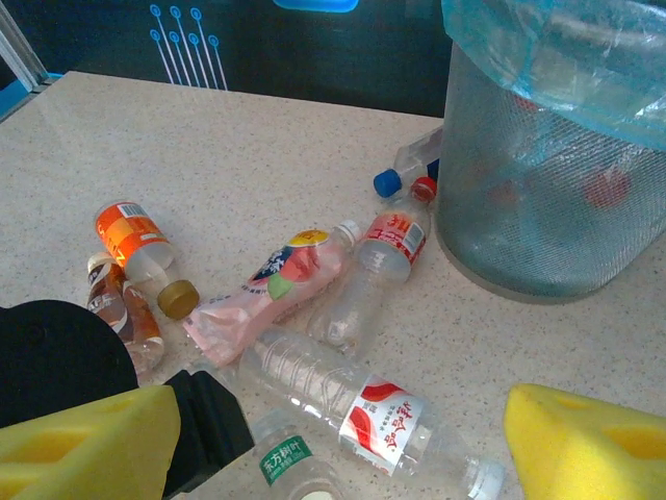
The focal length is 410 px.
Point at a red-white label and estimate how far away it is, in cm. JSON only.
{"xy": [382, 417], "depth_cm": 31.0}
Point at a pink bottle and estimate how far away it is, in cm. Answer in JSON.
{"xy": [227, 323], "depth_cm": 36.9}
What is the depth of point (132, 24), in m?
0.67
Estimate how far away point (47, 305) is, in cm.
12.6
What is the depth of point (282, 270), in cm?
39.5
